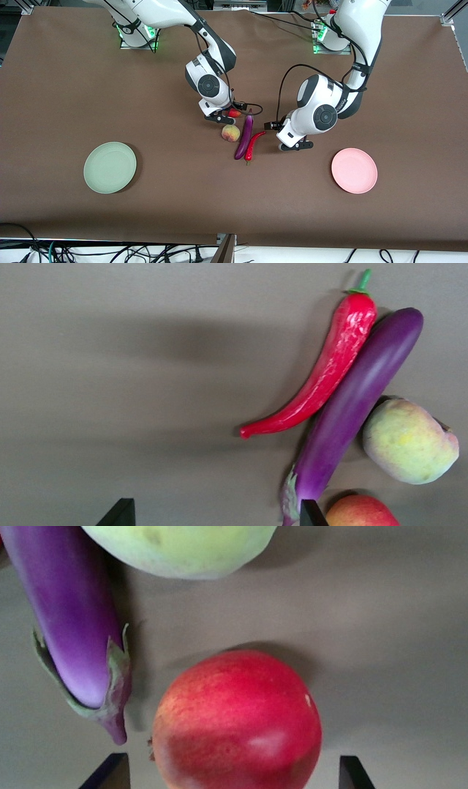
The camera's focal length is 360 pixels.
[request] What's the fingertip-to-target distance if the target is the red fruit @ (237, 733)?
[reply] ~3 cm
